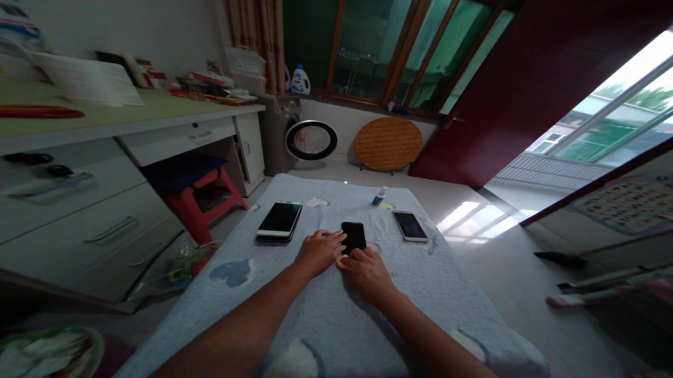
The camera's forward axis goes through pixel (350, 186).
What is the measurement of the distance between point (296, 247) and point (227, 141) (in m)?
0.88

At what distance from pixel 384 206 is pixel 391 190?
16.6 cm

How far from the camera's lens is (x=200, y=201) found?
3.594 ft

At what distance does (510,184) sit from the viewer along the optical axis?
3587mm

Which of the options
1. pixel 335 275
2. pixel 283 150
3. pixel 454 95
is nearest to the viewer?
pixel 335 275

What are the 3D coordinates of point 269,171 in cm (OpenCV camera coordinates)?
(-71.5, -17.7, 144.3)

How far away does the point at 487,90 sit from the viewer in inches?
56.26

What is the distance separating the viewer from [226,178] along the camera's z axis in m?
0.88

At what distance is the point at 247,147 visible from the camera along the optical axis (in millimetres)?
985

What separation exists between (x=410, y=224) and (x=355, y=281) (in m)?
0.32

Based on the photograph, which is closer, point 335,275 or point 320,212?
point 335,275

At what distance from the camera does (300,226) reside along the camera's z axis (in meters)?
0.45

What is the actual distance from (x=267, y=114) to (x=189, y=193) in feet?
2.79

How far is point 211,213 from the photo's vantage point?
2.837 feet

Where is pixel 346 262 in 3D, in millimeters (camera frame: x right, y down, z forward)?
(-9, 215, 348)

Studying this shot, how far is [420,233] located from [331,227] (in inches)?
10.87

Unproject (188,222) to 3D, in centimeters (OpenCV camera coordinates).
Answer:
(-72.5, 21.5, 73.2)

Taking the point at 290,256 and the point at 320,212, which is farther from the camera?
the point at 320,212

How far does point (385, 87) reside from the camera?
171.1cm

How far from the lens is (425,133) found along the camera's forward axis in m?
1.91

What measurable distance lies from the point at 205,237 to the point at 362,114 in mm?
1939

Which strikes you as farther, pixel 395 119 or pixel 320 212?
pixel 395 119

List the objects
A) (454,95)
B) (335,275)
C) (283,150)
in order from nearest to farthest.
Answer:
(335,275), (283,150), (454,95)
